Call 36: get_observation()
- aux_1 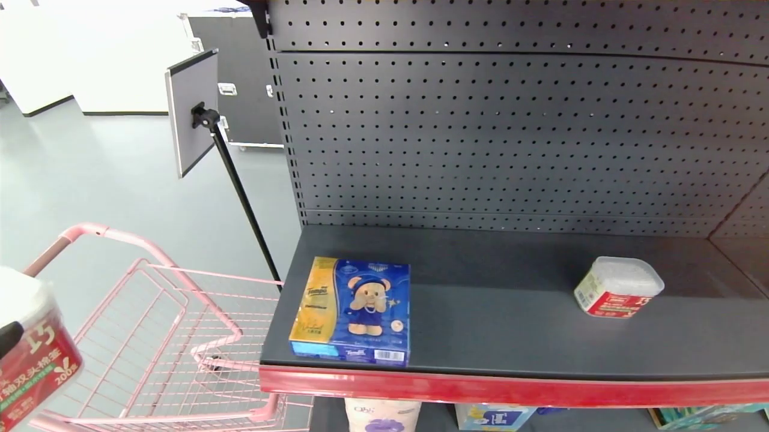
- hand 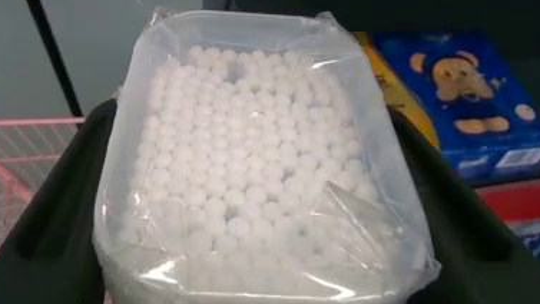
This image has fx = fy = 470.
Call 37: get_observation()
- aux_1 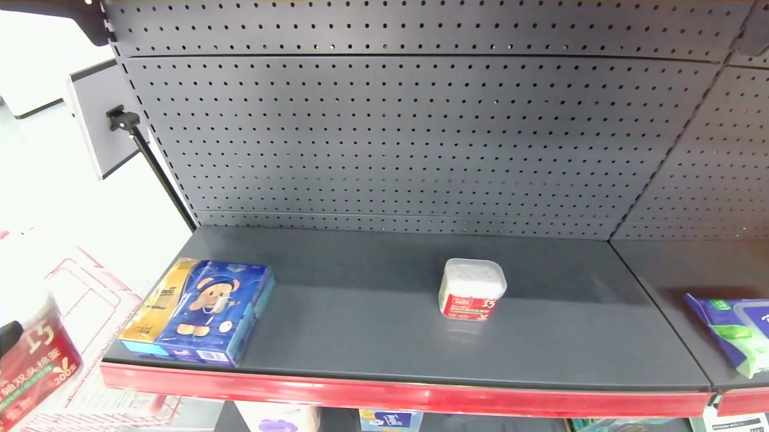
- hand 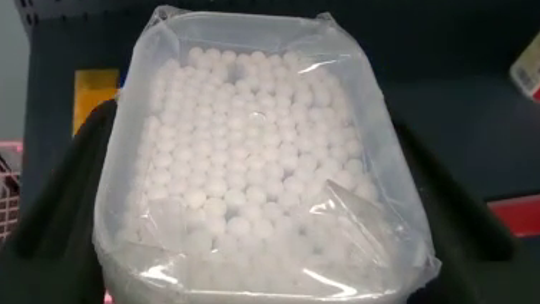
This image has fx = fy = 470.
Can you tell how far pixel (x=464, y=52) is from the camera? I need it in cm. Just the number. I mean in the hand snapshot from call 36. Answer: 46.2
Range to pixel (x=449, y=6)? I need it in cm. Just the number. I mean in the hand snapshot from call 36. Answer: 59.7
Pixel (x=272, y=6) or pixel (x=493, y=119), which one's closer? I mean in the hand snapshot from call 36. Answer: pixel (x=493, y=119)
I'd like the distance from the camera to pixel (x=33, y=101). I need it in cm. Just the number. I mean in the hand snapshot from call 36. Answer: 158.0
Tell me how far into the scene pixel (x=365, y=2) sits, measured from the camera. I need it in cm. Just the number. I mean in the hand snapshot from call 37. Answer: 59.1
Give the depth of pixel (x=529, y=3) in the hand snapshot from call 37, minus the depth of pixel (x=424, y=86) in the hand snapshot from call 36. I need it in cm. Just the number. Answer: 20.8
